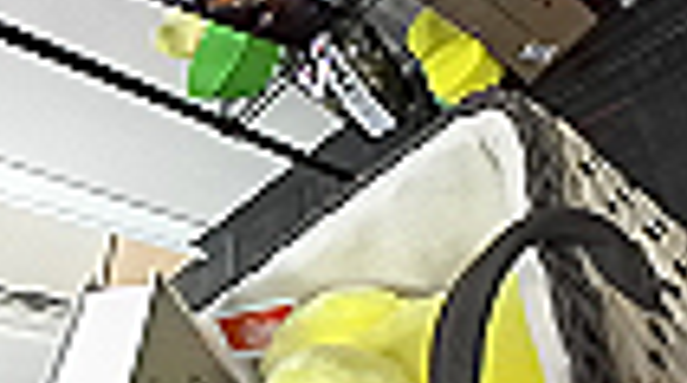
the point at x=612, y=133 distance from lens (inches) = 33.7
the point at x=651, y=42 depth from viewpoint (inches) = 33.5
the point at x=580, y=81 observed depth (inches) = 37.1
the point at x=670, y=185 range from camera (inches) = 29.7
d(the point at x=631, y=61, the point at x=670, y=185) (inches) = 8.8
